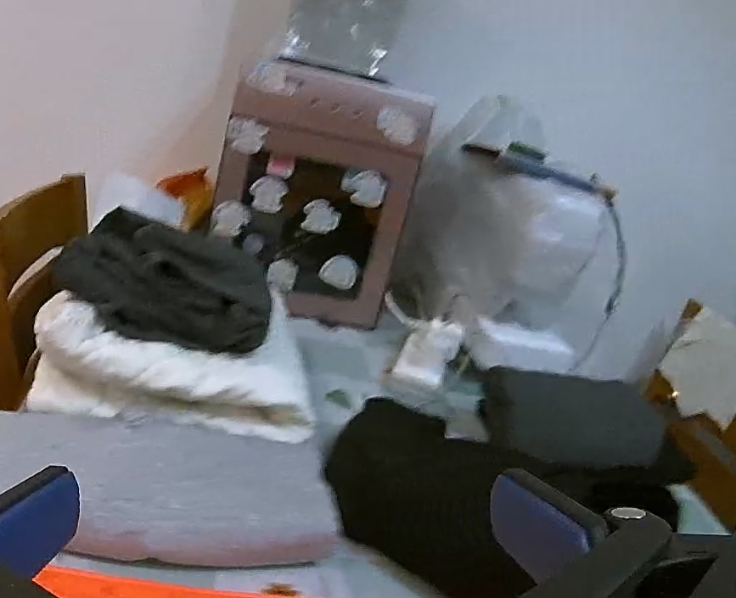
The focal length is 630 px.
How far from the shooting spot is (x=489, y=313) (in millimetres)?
883

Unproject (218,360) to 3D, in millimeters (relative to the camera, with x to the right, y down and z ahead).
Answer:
(-132, 54, 552)

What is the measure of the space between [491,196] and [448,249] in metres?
0.140

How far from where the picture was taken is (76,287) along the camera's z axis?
0.519m

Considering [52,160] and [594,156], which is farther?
[594,156]

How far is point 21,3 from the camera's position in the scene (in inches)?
34.02

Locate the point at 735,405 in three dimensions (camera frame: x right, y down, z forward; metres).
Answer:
(0.752, 0.206, 1.125)

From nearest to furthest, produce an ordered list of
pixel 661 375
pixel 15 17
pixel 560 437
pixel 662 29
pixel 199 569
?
pixel 199 569, pixel 560 437, pixel 15 17, pixel 662 29, pixel 661 375

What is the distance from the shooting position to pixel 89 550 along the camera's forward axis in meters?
0.394

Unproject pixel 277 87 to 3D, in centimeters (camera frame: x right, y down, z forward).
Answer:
(-11.3, -27.6, 79.2)

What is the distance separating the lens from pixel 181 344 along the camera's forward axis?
1.798ft

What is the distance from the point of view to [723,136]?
4.004ft

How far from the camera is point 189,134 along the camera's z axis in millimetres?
1006

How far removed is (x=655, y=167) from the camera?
1.209m

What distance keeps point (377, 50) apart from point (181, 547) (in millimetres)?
728

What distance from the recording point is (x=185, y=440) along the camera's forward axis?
502 millimetres

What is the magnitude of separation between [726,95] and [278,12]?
0.958 meters

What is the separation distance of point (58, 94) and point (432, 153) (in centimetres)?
64.4

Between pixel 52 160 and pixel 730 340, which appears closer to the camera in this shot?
pixel 52 160

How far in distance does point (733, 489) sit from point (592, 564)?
4.025 feet

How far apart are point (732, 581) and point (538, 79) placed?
1.144 metres

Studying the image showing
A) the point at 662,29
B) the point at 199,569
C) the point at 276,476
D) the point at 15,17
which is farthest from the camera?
the point at 662,29

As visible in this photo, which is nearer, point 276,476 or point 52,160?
point 276,476
